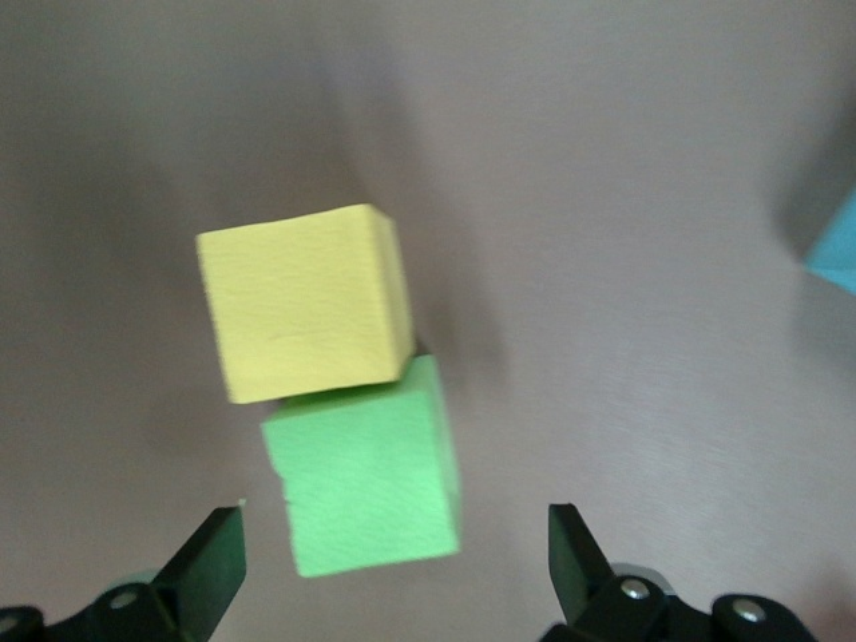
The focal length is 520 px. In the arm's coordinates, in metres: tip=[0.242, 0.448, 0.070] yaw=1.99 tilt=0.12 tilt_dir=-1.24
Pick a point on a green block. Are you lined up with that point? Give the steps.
Green block: at (364, 484)
Spot straight below the gripper: (404, 492)
Error right in the image ~ -0.014 m
Error up in the image ~ 0.002 m
Image right, in the arm's axes = (cos(yaw), sin(yaw)) = (cos(1.99), sin(1.99)) = (-0.407, 0.913)
Image up, in the arm's axes = (-sin(yaw), cos(yaw)) = (-0.913, -0.407)
Move = error right * image right + error up * image up = -0.014 * (-0.407, 0.913) + 0.002 * (-0.913, -0.407) = (0.004, -0.014) m
Goal = tip + move = (0.242, 0.448) + (0.004, -0.014) = (0.246, 0.434) m
Distance to move = sqrt(0.004**2 + (-0.014)**2) = 0.015 m
Lined up (within 0.02 m)? 0.015 < 0.02, so yes
